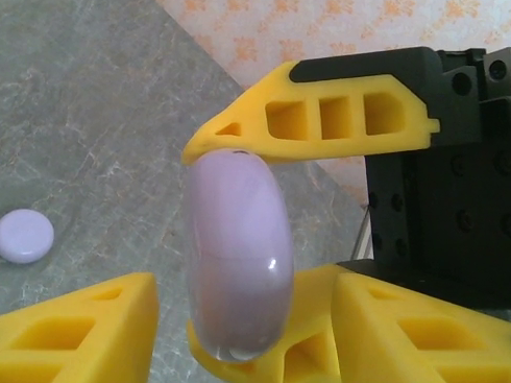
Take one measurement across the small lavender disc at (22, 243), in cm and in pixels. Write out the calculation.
Actual span ≈ 4.8 cm
Edge pixels: (22, 209), (22, 263)
Span in pixels = 263 - 209 = 54 px
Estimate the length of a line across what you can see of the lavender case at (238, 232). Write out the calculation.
Actual span ≈ 4.3 cm
Edge pixels: (235, 152), (245, 359)
Span in pixels = √((245 - 235)² + (359 - 152)²) = 207 px
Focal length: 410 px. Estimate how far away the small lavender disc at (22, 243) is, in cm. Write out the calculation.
Distance from the camera = focal length × actual span / span in pixels = 410 × 4.8 / 54 = 36.4 cm
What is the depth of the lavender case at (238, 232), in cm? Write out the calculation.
Distance from the camera = focal length × actual span / span in pixels = 410 × 4.3 / 207 = 8.5 cm
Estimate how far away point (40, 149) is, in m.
0.44
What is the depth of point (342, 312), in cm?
8.4
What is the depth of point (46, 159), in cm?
43.7
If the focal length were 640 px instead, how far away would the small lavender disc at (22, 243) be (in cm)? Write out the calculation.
Distance from the camera = focal length × actual span / span in pixels = 640 × 4.8 / 54 = 56.9 cm
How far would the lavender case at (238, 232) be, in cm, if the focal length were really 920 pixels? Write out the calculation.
Distance from the camera = focal length × actual span / span in pixels = 920 × 4.3 / 207 = 19.1 cm
